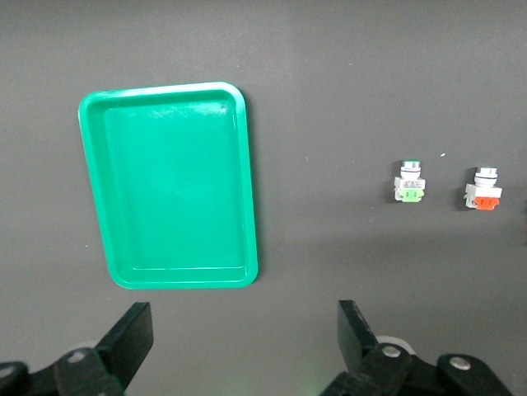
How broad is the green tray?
0.269 m
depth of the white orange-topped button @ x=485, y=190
0.469 m
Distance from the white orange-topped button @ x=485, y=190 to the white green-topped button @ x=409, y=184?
0.110 m
